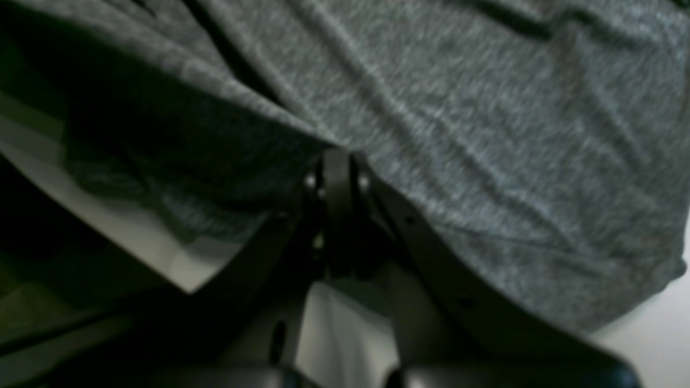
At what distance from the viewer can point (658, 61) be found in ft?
0.642

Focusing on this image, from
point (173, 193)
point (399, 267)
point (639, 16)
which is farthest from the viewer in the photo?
point (639, 16)

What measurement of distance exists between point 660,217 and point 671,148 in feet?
0.153

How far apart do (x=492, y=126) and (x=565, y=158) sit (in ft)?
0.159

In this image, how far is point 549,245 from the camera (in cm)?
17.3

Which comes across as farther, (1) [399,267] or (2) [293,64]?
(2) [293,64]

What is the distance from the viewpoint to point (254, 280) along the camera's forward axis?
62mm

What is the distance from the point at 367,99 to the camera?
174 millimetres

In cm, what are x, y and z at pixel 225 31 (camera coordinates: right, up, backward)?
(-6.5, 8.8, -16.8)

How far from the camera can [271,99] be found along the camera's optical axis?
0.565 feet

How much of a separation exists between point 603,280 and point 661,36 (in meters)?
0.168

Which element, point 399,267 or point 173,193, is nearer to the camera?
point 399,267

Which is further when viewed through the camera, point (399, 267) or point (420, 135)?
point (420, 135)

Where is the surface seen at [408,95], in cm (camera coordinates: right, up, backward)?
(3.7, 5.7, -17.8)

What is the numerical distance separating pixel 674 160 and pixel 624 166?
0.118 ft

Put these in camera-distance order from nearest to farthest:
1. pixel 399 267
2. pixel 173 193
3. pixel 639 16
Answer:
pixel 399 267
pixel 173 193
pixel 639 16

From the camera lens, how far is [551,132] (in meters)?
0.182

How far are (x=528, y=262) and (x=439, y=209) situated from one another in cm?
6.0

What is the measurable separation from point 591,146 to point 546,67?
55mm

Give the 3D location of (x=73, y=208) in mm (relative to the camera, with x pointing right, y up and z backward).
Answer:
(-139, -7, -157)

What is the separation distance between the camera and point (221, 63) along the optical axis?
17.1 centimetres

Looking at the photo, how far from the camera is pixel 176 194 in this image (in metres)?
0.147

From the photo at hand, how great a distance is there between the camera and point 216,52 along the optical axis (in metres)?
0.171
